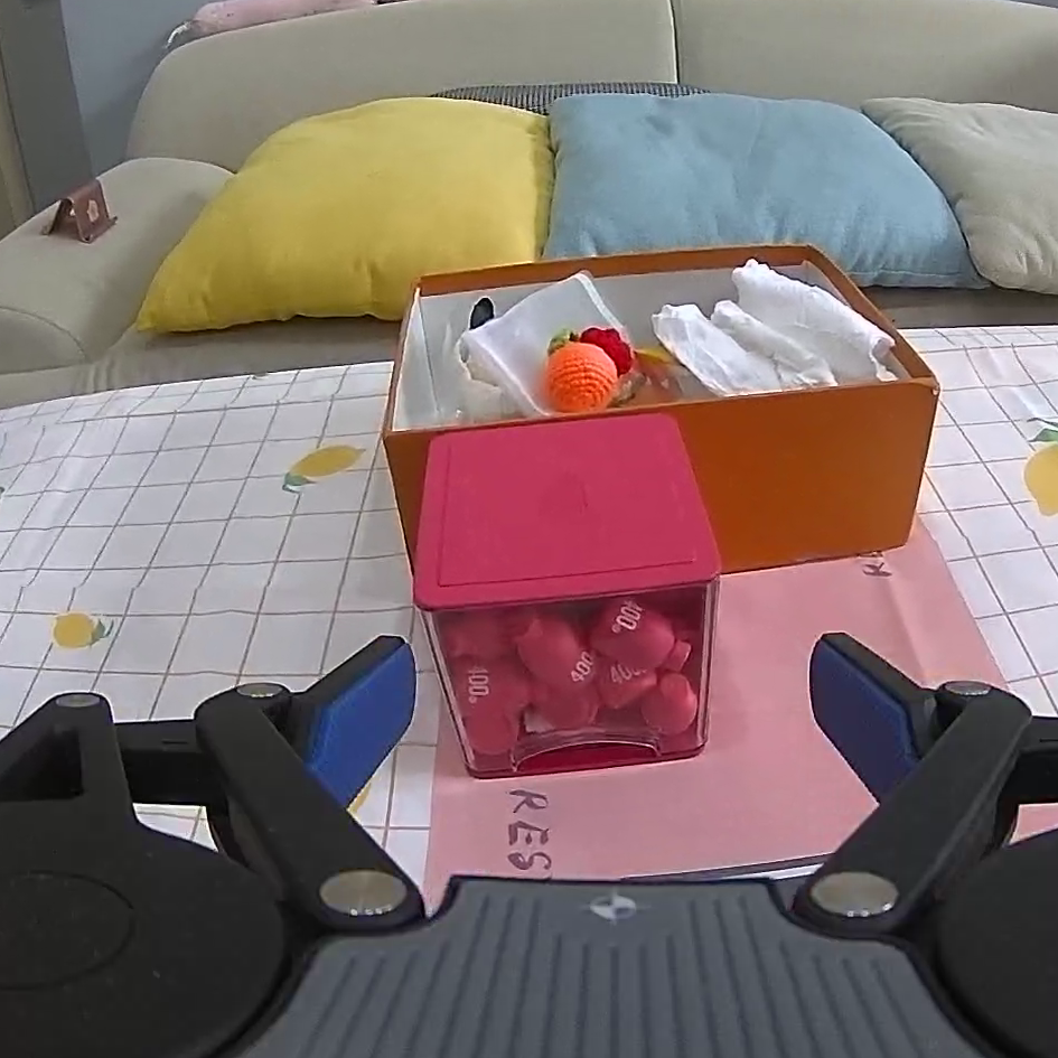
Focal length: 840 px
[request] is the pink WONDERLAB box at x=567, y=564 too wide for a gripper opening of 30 cm? Reply YES or NO.
[reply] NO
[request] What displacement of the pink WONDERLAB box at x=567, y=564, in camera-frame left/right, up/down and forward/back, would make it coincide with the orange box at x=797, y=474?
[reply] right 11.7 cm, up 3.2 cm, forward 12.1 cm
